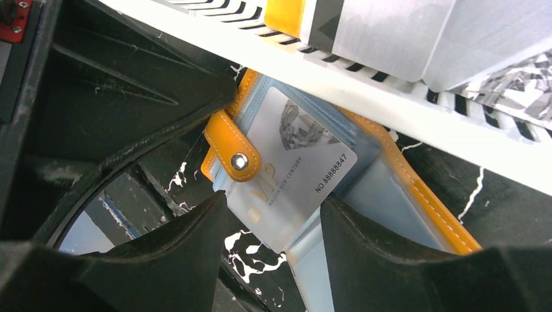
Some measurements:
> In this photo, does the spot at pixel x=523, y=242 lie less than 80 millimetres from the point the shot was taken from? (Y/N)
N
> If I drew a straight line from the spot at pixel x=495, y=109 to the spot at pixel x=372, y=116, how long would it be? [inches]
about 1.9 inches
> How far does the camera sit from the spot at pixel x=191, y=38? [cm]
about 11.1 centimetres
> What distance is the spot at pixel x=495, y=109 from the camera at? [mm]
about 98 millimetres
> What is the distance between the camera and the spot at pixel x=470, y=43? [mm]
about 90 millimetres
